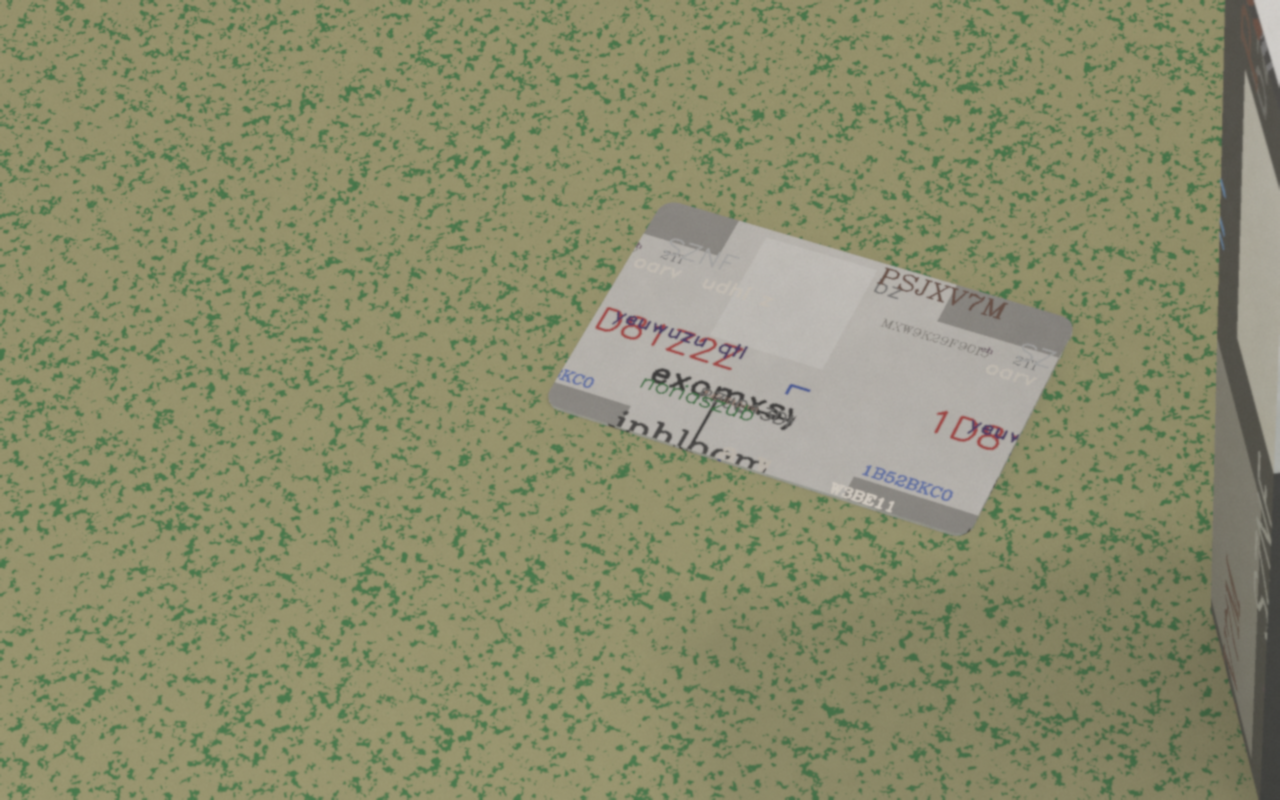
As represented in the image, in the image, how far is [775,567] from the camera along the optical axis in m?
0.72

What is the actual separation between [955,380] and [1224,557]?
0.272ft

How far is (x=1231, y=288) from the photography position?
624mm

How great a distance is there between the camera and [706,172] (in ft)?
2.57

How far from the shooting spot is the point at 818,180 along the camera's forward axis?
780 millimetres

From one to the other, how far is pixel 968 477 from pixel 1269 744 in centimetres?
8.9

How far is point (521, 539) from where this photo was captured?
2.406 ft

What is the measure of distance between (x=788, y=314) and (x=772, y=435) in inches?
1.14

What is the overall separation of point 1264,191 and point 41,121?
31.6 centimetres

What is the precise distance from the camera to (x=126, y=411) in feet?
2.50

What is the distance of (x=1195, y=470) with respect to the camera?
72.8 centimetres

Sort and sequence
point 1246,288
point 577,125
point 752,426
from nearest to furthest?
point 1246,288
point 752,426
point 577,125

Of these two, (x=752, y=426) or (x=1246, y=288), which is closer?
(x=1246, y=288)

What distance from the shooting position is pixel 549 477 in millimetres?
742

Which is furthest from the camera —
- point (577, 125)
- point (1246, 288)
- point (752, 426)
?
point (577, 125)

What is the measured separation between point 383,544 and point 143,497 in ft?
0.16

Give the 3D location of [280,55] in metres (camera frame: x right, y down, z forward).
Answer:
(-0.073, -0.070, 0.815)

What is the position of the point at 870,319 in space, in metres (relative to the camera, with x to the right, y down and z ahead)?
(0.043, -0.015, 0.756)

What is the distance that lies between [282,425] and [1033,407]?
0.462 feet

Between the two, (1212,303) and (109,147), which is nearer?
(1212,303)

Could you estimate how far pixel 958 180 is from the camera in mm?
777

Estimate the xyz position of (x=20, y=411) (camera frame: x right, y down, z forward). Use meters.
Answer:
(-0.118, 0.002, 0.764)

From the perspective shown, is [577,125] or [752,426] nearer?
[752,426]
